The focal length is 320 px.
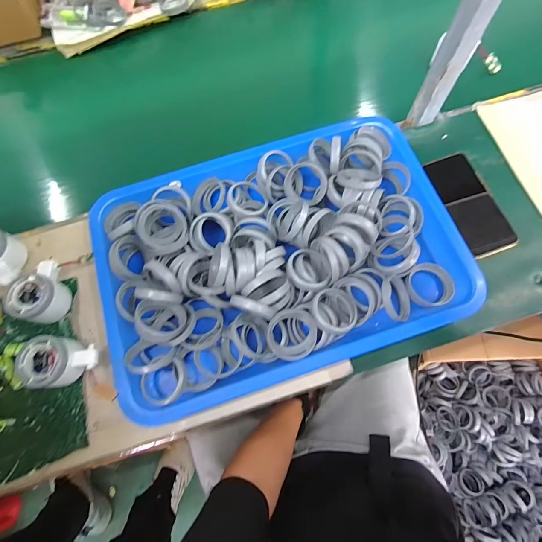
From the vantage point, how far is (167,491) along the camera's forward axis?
3.080 feet

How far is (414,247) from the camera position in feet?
1.343

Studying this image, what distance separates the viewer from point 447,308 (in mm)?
414

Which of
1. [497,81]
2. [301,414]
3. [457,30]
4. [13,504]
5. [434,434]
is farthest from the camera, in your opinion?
[497,81]

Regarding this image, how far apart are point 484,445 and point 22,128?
179.3 centimetres

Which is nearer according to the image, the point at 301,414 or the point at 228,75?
the point at 301,414

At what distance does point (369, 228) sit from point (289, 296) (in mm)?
132

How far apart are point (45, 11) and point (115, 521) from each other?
135.1cm

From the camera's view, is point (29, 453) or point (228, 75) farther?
point (228, 75)

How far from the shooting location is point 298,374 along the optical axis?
1.364 feet

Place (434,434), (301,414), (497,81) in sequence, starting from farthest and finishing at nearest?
(497,81) → (434,434) → (301,414)

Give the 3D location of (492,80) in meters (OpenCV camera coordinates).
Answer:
(0.775, -0.667, 1.122)

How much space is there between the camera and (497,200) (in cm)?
47.6

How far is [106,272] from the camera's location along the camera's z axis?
0.429 meters

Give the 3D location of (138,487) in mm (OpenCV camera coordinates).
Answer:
(-428, 697, 1030)

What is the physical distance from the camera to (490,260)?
467 millimetres

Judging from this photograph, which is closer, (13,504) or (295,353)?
(295,353)

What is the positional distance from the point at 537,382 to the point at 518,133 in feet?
2.130

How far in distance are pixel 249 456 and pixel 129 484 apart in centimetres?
92.4

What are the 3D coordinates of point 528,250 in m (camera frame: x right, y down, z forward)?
(0.366, -0.029, 0.456)

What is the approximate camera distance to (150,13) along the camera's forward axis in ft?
2.104

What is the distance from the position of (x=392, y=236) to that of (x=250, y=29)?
62.4 cm

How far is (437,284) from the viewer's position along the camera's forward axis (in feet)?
1.431
